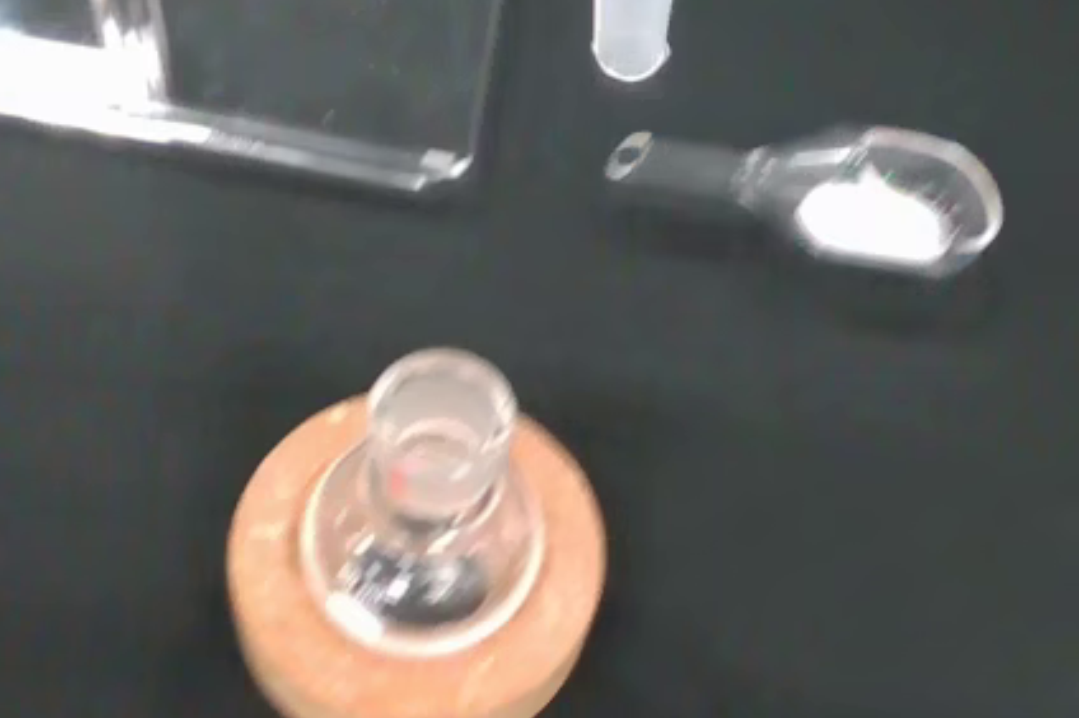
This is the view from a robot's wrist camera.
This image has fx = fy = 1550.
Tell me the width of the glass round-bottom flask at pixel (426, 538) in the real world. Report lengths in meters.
approx. 0.047 metres
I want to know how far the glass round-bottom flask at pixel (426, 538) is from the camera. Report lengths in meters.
approx. 0.307 metres
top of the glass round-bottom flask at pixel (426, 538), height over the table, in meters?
approx. 0.088 metres
